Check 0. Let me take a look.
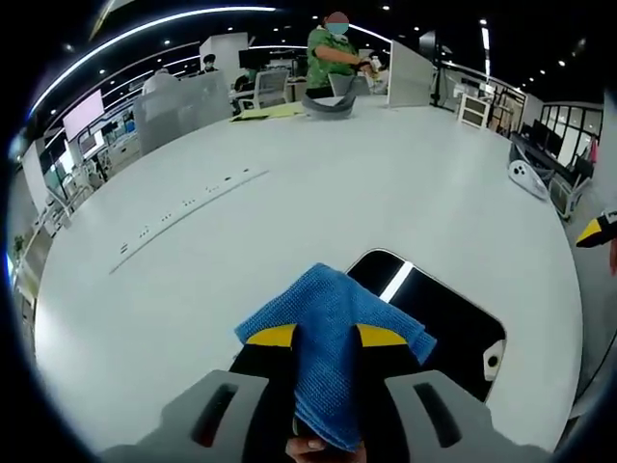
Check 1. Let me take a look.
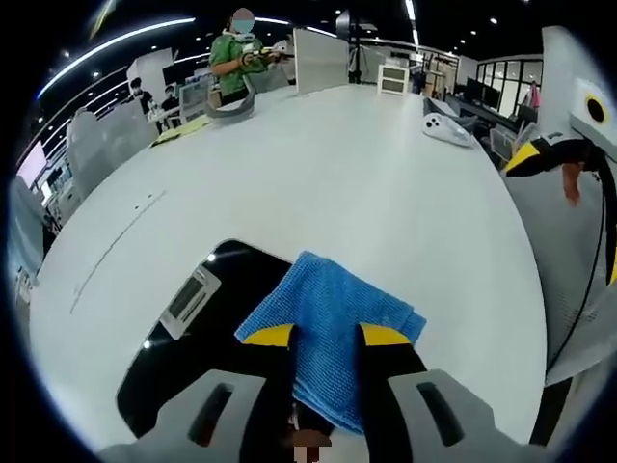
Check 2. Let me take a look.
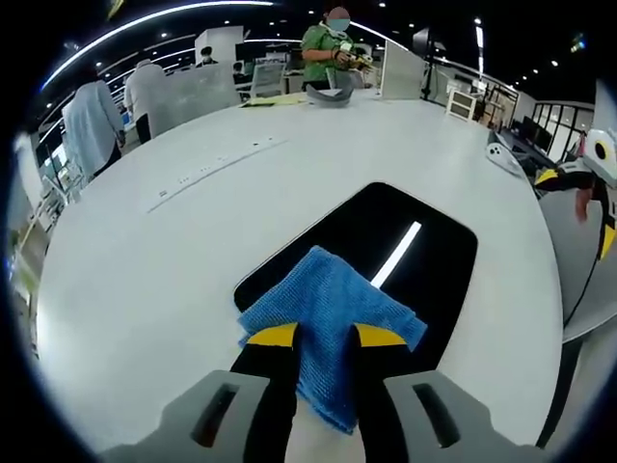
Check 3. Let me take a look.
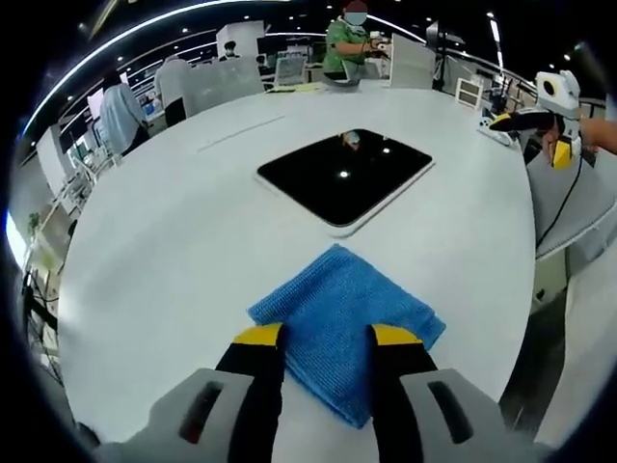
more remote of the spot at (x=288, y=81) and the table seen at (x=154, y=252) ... spot at (x=288, y=81)
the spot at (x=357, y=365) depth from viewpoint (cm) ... 10.2
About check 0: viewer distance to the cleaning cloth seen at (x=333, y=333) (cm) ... 11.5
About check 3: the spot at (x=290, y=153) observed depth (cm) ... 29.0
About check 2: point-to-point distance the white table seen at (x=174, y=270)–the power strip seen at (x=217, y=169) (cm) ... 20.5
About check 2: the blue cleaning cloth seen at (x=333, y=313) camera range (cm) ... 12.6
